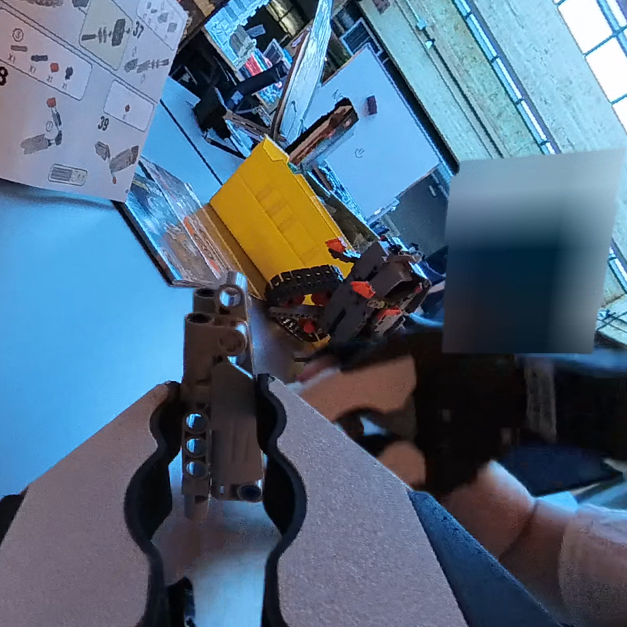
Between the grey brick assembly @ x=217, y=403 and the spot at pixel x=415, y=530, the one lying at greater depth is the grey brick assembly @ x=217, y=403.
The spot at pixel x=442, y=382 lies at roughly 295 mm from the camera.
In camera coordinates, the spot at pixel x=341, y=524 has a depth of 84 mm.
Checking the spot at pixel x=166, y=414 against the spot at pixel x=218, y=245, the farther from the camera turns out to be the spot at pixel x=218, y=245.
The straight-line distance between the spot at pixel x=166, y=414 and the grey brick assembly @ x=217, y=403 is 24 mm.
Looking through the camera, the spot at pixel x=431, y=486 is about 296 mm away.
The depth of the spot at pixel x=578, y=397 is 265 mm.
